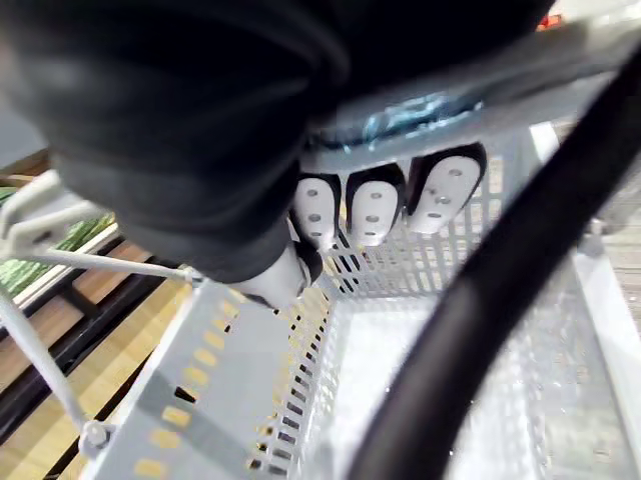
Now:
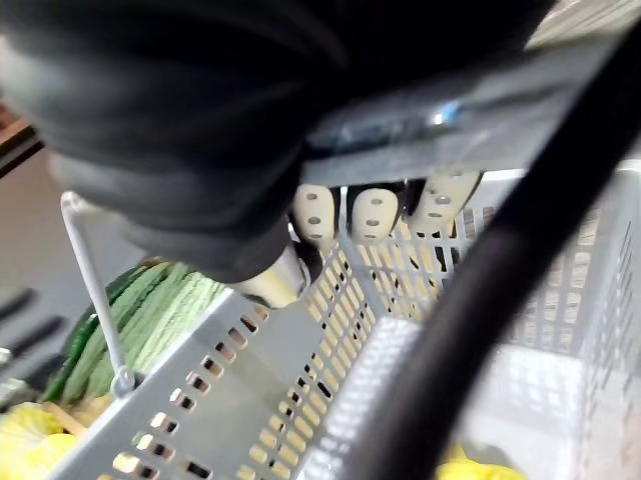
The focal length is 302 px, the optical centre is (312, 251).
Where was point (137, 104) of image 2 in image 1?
on the gripper
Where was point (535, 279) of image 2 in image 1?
on the gripper
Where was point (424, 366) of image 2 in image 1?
on the gripper
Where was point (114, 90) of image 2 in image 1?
on the gripper
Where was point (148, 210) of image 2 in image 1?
on the gripper
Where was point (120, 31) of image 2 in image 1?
on the gripper
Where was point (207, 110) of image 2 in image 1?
on the gripper
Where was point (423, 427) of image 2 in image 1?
on the gripper
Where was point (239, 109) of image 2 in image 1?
on the gripper
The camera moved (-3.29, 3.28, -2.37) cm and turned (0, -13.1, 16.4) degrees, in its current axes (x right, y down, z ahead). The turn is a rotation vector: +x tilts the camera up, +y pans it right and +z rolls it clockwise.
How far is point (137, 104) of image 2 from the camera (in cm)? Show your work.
Match in image 1: it moves with the camera, so can't triangulate
Depth: about 4.5 cm
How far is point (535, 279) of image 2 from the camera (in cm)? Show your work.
Match in image 1: it moves with the camera, so can't triangulate
Depth: about 4.6 cm
